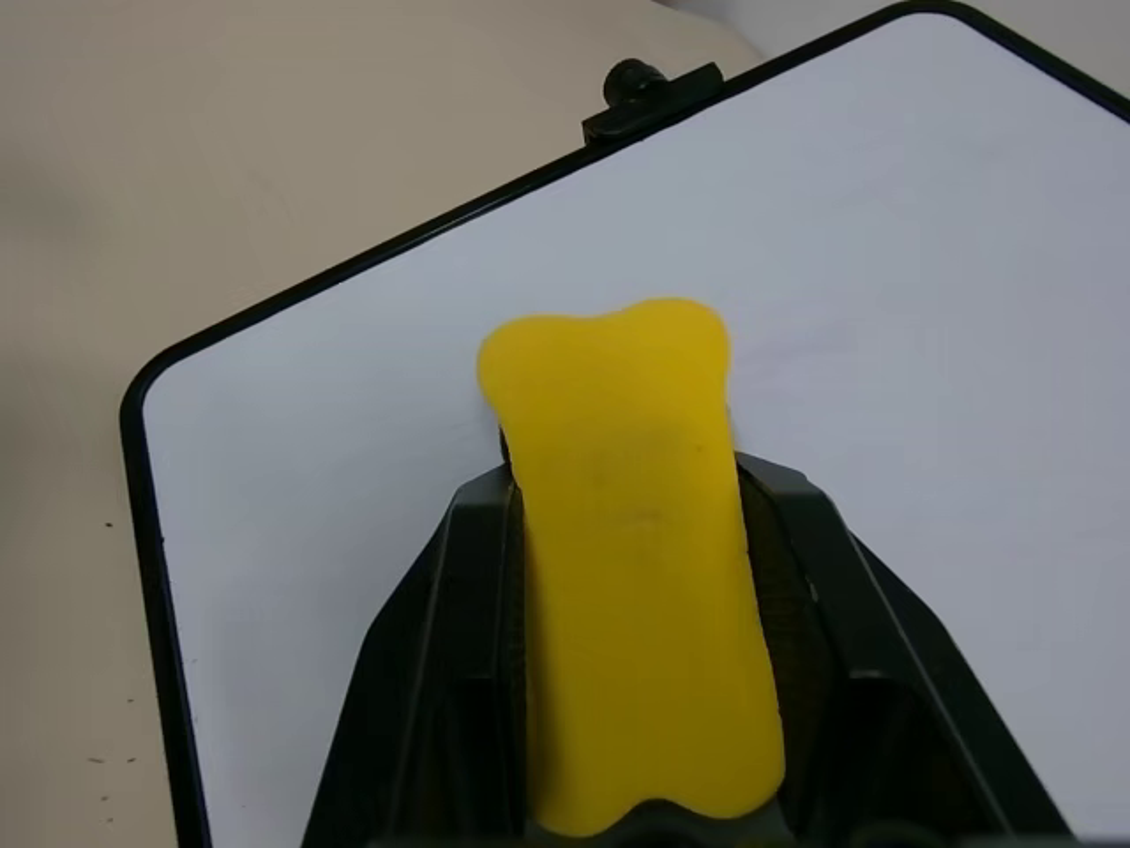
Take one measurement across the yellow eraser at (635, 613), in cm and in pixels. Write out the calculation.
Actual span ≈ 6.1 cm
Edges: (599, 317), (658, 798)
Span in the image = √((658 − 599)² + (798 − 317)²) = 485 px
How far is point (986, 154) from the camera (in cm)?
13.1
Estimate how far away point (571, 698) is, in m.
0.079
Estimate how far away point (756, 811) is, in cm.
6.9
